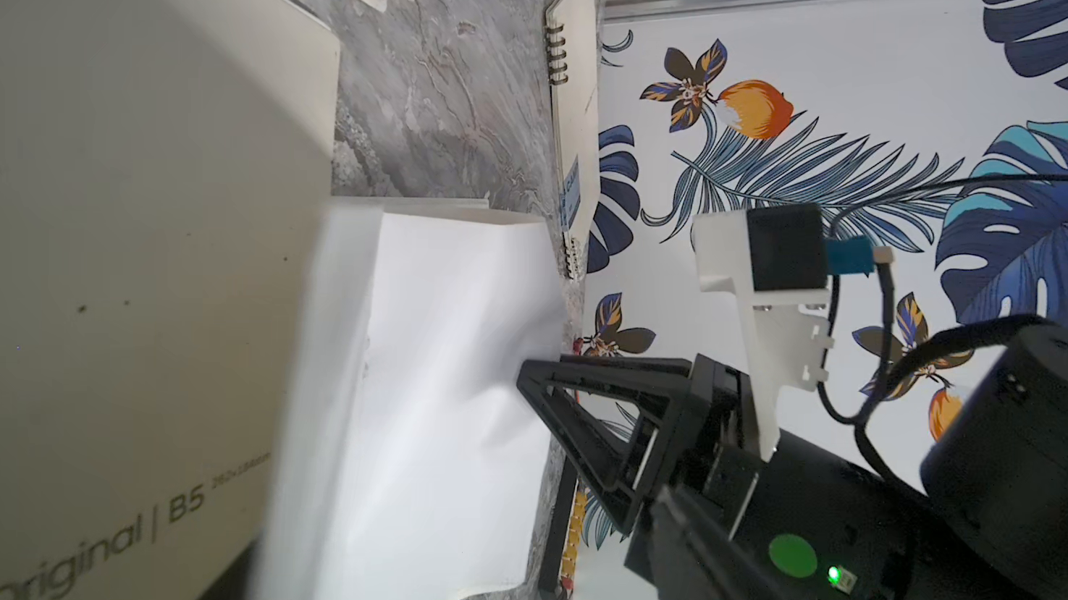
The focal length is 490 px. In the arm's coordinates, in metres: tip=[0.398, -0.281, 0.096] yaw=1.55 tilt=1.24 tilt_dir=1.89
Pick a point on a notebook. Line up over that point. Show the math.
Notebook: at (564, 11)
Spot straight below the gripper: (194, 444)
Offset right in the image ~ 0.349 m
Offset up in the image ~ 0.189 m
Image right, in the arm's axes = (cos(yaw), sin(yaw)) = (cos(1.55), sin(1.55)) = (0.021, 1.000)
Image up, in the arm's axes = (-sin(yaw), cos(yaw)) = (-1.000, 0.021)
Move = offset right * image right + offset up * image up = 0.349 * (0.021, 1.000) + 0.189 * (-1.000, 0.021) = (-0.182, 0.353) m
Goal = tip + move = (0.398, -0.281) + (-0.182, 0.353) = (0.216, 0.072) m
Length of the move = sqrt((-0.182)**2 + 0.353**2) = 0.397 m
Lined up before moving (within 0.02 m)? 0.397 >= 0.02, so no
